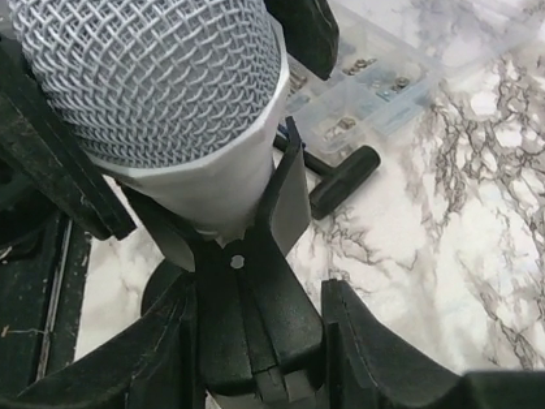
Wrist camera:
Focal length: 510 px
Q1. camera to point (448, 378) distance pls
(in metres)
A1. The depth is 0.075 m.

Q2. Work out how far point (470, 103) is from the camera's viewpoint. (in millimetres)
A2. 454 mm from the camera.

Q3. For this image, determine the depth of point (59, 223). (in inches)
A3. Roughly 17.5 in.

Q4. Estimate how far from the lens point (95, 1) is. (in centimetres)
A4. Close to 8.1 cm.

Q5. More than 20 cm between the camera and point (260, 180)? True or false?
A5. false

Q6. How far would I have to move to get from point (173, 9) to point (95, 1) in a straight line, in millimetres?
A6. Just about 12 mm.

